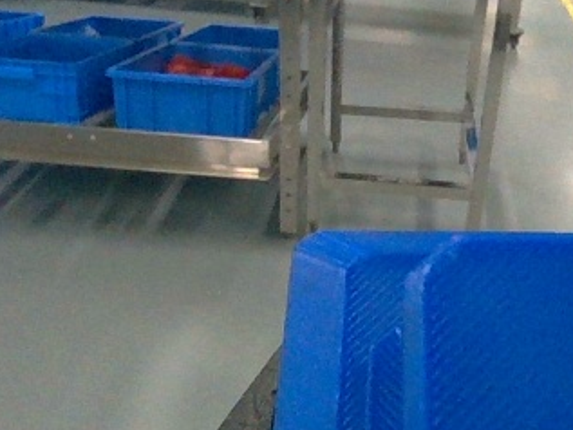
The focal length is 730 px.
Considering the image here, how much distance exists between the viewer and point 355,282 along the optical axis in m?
0.075

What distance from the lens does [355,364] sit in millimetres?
72

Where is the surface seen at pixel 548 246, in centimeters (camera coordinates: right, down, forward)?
(2.6, 0.3, 7.0)

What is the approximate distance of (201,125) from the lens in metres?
1.882

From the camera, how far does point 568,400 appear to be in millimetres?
64

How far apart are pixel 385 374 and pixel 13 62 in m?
2.033

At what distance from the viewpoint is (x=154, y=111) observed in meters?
1.886

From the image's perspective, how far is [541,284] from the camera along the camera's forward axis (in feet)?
0.226

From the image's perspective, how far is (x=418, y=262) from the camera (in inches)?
2.86

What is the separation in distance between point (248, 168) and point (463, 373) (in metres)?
1.837

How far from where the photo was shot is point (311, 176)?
6.836 feet

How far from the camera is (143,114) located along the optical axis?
1895 mm

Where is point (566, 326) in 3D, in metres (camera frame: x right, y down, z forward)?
(0.027, 0.011, 0.067)

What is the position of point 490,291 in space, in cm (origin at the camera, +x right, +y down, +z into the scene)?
(2.0, 0.7, 6.9)
